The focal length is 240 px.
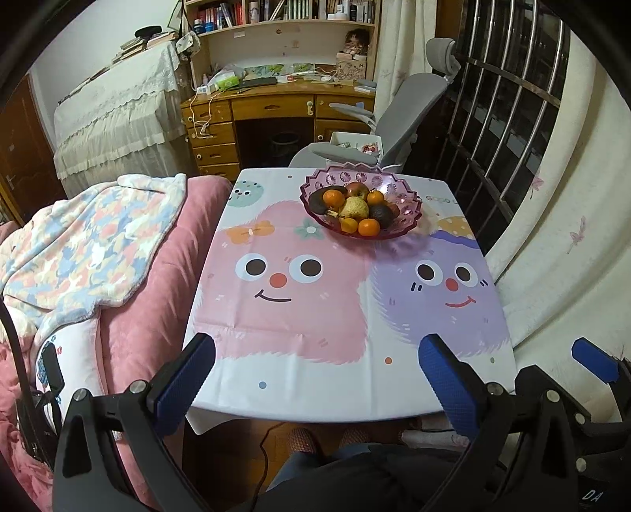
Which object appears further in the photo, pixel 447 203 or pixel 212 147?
pixel 212 147

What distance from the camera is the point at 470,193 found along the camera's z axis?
2.410 feet

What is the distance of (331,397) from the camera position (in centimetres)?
34.2

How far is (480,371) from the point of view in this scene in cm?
35.1

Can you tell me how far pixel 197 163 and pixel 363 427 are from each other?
1811mm

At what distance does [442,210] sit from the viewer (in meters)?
0.600

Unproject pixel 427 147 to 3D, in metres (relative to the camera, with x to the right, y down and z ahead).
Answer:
(0.566, -0.604, 1.017)

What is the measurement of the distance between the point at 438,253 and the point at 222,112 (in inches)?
54.07

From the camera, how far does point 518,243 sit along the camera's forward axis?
37.1cm

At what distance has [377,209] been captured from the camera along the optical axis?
19.35 inches

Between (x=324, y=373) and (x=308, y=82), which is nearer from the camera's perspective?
(x=324, y=373)

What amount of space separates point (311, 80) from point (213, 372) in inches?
64.78

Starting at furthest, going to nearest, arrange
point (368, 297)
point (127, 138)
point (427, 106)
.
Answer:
point (127, 138), point (427, 106), point (368, 297)

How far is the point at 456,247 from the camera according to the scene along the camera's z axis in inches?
20.54

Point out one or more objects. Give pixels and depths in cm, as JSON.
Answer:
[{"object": "tablecloth", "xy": [299, 315], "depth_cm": 42.5}, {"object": "pink bed", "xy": [133, 315], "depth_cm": 53.0}, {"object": "grey office chair", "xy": [406, 106], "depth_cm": 73.1}, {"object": "pink scalloped bowl", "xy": [410, 203], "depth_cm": 52.5}, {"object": "table", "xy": [315, 386], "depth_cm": 35.3}, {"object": "wooden desk", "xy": [272, 106], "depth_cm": 114.4}]

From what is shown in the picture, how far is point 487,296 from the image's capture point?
1.451 ft

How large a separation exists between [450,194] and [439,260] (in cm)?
29.6

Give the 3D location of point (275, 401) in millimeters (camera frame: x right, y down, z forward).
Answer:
(-62, 210, 337)
